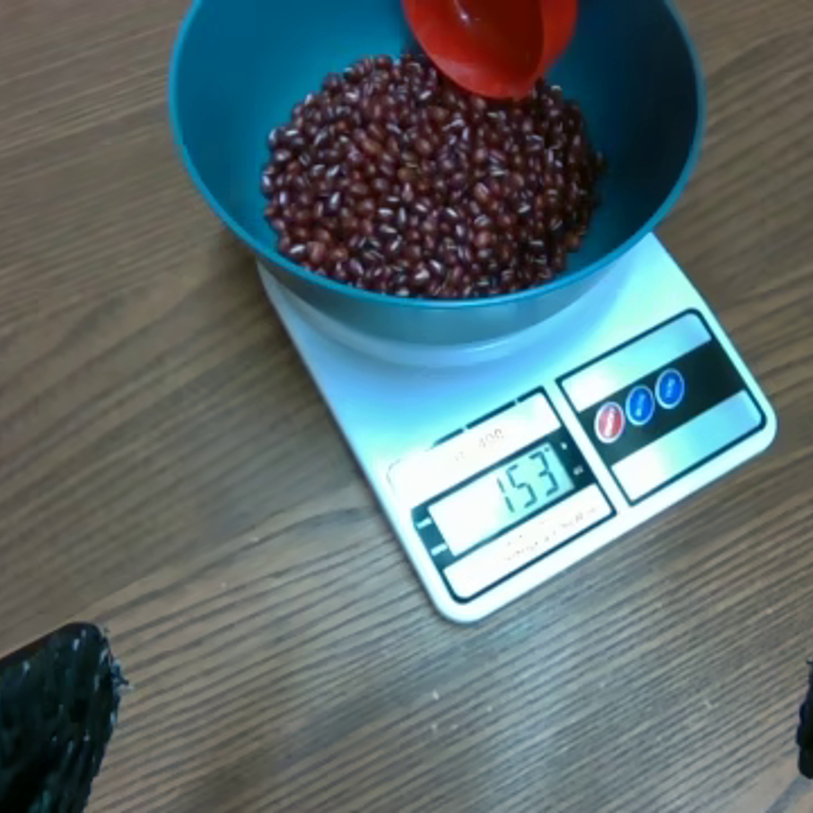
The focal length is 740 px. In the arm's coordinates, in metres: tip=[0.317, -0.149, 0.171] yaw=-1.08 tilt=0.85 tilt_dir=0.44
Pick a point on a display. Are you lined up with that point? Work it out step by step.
Display: at (529, 482)
Spot straight below the gripper: (443, 696)
Gap right in the image ~ 0.030 m
Gap up in the image ~ 0.073 m
Image right, in the arm's axes = (cos(yaw), sin(yaw)) = (cos(-1.08), sin(-1.08)) = (0.471, -0.882)
Image up, in the arm's axes = (-sin(yaw), cos(yaw)) = (0.882, 0.471)
Move = gap right * image right + gap up * image up = 0.030 * (0.471, -0.882) + 0.073 * (0.882, 0.471) = (0.079, 0.008) m
Target = tip + move = (0.317, -0.149) + (0.079, 0.008) = (0.396, -0.141) m
Distance to move = sqrt(0.079**2 + 0.008**2) = 0.079 m
Lined up (within 0.02 m)? 0.079 >= 0.02, so no
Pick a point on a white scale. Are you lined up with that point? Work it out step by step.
White scale: at (534, 436)
Spot straight below the gripper: (443, 696)
Gap right in the image ~ 0.032 m
Gap up in the image ~ 0.090 m
Image right, in the arm's axes = (cos(yaw), sin(yaw)) = (cos(-1.08), sin(-1.08)) = (0.471, -0.882)
Image up, in the arm's axes = (-sin(yaw), cos(yaw)) = (0.882, 0.471)
Move = gap right * image right + gap up * image up = 0.032 * (0.471, -0.882) + 0.090 * (0.882, 0.471) = (0.094, 0.014) m
Target = tip + move = (0.317, -0.149) + (0.094, 0.014) = (0.411, -0.135) m
Distance to move = sqrt(0.094**2 + 0.014**2) = 0.095 m
Lined up (within 0.02 m)? 0.095 >= 0.02, so no
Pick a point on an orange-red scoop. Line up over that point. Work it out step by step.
Orange-red scoop: at (495, 41)
Spot straight below the gripper: (443, 696)
Gap right in the image ~ 0.014 m
Gap up in the image ~ 0.237 m
Image right, in the arm's axes = (cos(yaw), sin(yaw)) = (cos(-1.08), sin(-1.08)) = (0.471, -0.882)
Image up, in the arm's axes = (-sin(yaw), cos(yaw)) = (0.882, 0.471)
Move = gap right * image right + gap up * image up = 0.014 * (0.471, -0.882) + 0.237 * (0.882, 0.471) = (0.216, 0.099) m
Target = tip + move = (0.317, -0.149) + (0.216, 0.099) = (0.533, -0.050) m
Distance to move = sqrt(0.216**2 + 0.099**2) = 0.238 m
Lined up to begin with (within 0.02 m)? 0.238 >= 0.02, so no
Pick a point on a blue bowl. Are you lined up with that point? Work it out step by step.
Blue bowl: at (258, 48)
Spot straight below the gripper: (443, 696)
Gap right in the image ~ -0.071 m
Gap up in the image ~ 0.213 m
Image right, in the arm's axes = (cos(yaw), sin(yaw)) = (cos(-1.08), sin(-1.08)) = (0.471, -0.882)
Image up, in the arm's axes = (-sin(yaw), cos(yaw)) = (0.882, 0.471)
Move = gap right * image right + gap up * image up = -0.071 * (0.471, -0.882) + 0.213 * (0.882, 0.471) = (0.154, 0.163) m
Target = tip + move = (0.317, -0.149) + (0.154, 0.163) = (0.471, 0.014) m
Distance to move = sqrt(0.154**2 + 0.163**2) = 0.224 m
Lined up (within 0.02 m)? 0.224 >= 0.02, so no
